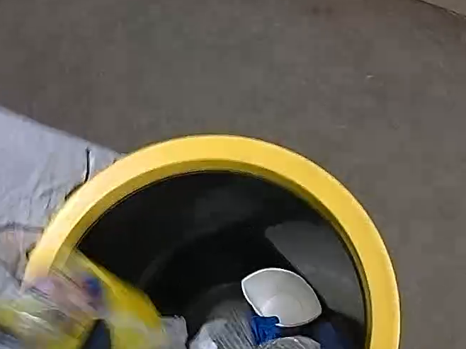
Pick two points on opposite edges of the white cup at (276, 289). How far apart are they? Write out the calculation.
True size ≈ 7.2 cm
Edge pixels: (262, 269), (301, 326)
Size in the image = √((301 - 262)² + (326 - 269)²) = 69 px
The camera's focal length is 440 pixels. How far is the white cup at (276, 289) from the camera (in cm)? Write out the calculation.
Distance = focal length · true size / size in the image = 440 · 7.2 / 69 = 45.9 cm
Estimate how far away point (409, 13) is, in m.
0.69
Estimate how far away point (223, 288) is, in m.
0.46
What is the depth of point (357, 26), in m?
0.70
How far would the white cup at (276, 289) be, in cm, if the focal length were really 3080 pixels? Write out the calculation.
Distance = focal length · true size / size in the image = 3080 · 7.2 / 69 = 321.4 cm
